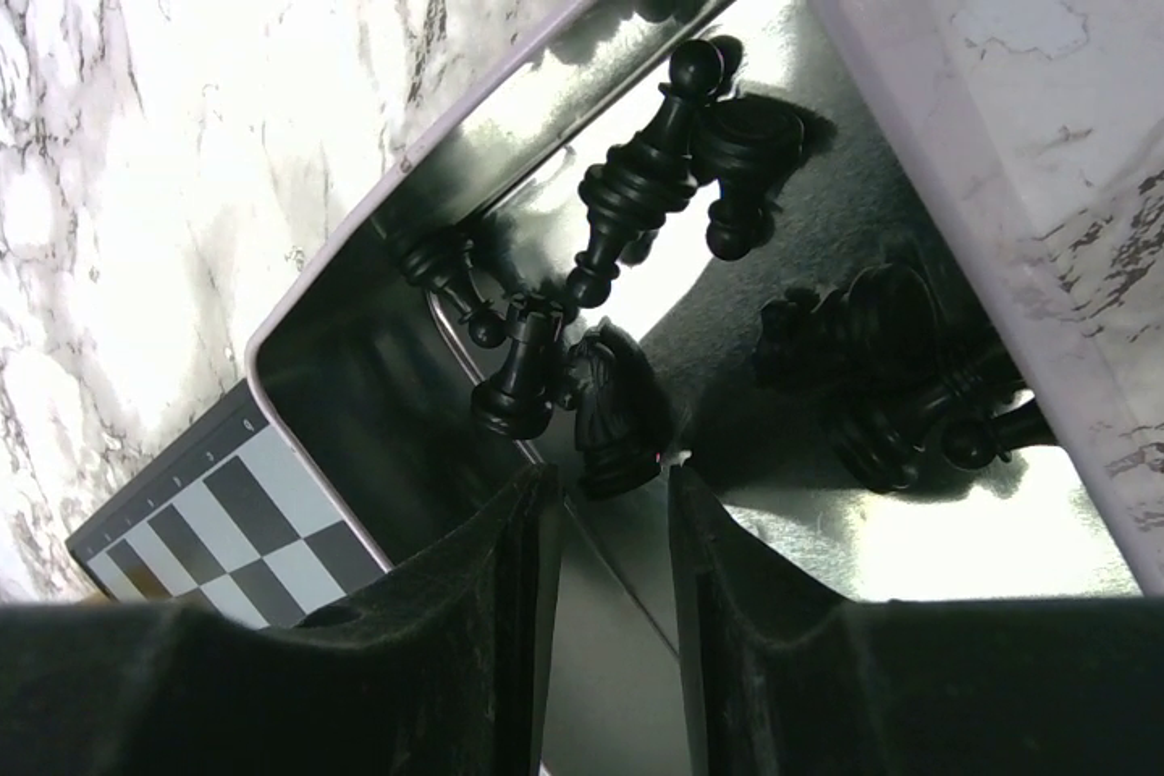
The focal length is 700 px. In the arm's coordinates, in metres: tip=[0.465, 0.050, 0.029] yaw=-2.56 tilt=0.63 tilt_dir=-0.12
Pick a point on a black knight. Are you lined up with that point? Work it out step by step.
Black knight: pixel (611, 404)
Going straight down, the gripper lands at: (612, 481)
Offset right in the picture ≈ 0.000 m
Offset up in the picture ≈ 0.018 m
Picture right, in the arm's axes = (cos(yaw), sin(yaw)) = (cos(-2.56), sin(-2.56)) = (-0.836, -0.549)
Picture up, in the arm's axes = (-sin(yaw), cos(yaw)) = (0.549, -0.836)
Move = offset right × picture right + offset up × picture up = 0.000 × (-0.836, -0.549) + 0.018 × (0.549, -0.836) = (0.010, -0.015) m
Target = tip + move = (0.465, 0.050) + (0.010, -0.015) = (0.475, 0.035) m
Distance to move = √(0.010² + (-0.015)²) = 0.018 m
Lined up (within 0.02 m)? 0.018 < 0.02, so yes
